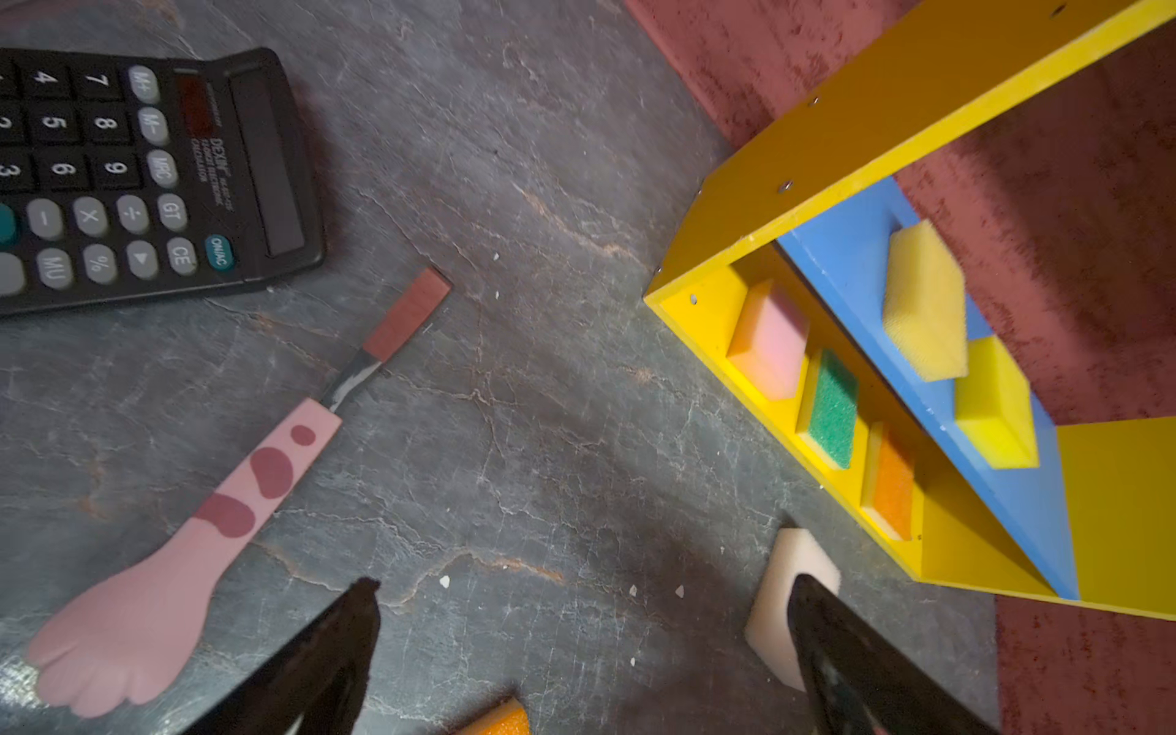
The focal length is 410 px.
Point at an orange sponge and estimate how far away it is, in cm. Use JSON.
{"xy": [888, 491], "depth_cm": 48.9}
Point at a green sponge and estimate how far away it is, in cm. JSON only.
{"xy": [827, 419], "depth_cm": 45.1}
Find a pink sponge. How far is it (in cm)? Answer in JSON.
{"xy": [765, 353], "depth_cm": 40.1}
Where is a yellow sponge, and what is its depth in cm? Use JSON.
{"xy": [925, 323], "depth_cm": 29.6}
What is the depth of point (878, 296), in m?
0.324
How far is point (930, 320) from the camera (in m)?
0.297
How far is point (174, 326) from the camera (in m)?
0.209
